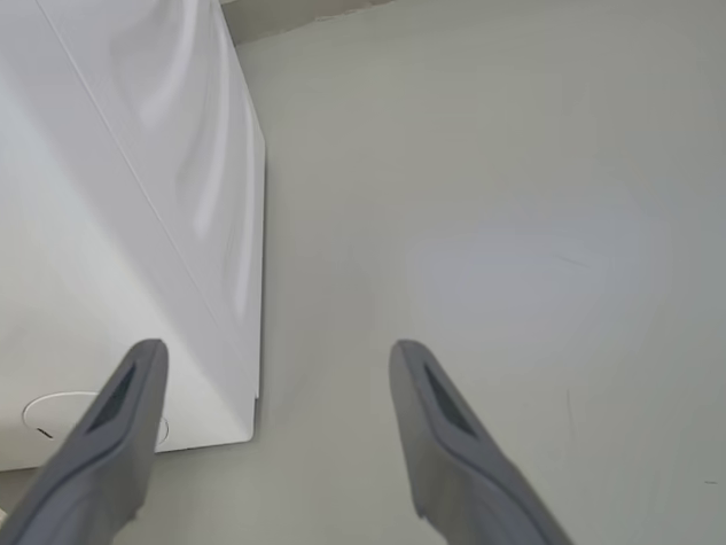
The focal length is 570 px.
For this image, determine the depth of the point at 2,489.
447 millimetres
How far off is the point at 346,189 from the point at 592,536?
384 millimetres
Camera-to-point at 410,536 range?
393 millimetres
